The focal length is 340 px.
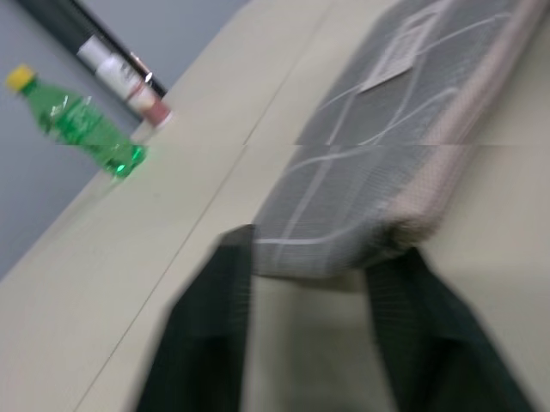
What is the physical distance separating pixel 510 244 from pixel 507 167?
0.031 m

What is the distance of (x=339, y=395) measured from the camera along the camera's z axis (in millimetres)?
106

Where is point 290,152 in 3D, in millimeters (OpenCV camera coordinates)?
(10, -37, 230)

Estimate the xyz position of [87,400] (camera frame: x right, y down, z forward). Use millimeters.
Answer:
(-105, 109, 188)

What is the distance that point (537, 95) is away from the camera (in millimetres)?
128

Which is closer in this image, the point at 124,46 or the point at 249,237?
the point at 249,237

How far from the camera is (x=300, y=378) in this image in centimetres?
11.8

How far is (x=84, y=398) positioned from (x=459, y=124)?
0.232 m

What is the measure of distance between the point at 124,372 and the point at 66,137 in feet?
1.072

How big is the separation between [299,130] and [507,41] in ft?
0.460

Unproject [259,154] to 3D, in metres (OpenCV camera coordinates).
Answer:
(-0.012, -0.041, 0.258)

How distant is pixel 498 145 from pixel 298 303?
0.096 m

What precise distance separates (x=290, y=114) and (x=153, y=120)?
1.027 ft

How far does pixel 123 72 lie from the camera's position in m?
0.471

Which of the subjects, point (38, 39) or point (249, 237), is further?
point (38, 39)

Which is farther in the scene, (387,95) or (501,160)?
(387,95)

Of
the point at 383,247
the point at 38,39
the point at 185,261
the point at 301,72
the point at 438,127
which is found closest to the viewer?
the point at 383,247

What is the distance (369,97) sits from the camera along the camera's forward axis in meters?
0.170

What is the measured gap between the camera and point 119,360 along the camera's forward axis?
0.640ft

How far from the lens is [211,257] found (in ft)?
0.269

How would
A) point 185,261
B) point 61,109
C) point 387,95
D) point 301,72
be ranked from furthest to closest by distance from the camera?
point 61,109 > point 301,72 > point 185,261 > point 387,95

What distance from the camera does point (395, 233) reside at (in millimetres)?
77

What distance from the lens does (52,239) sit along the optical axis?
488 millimetres
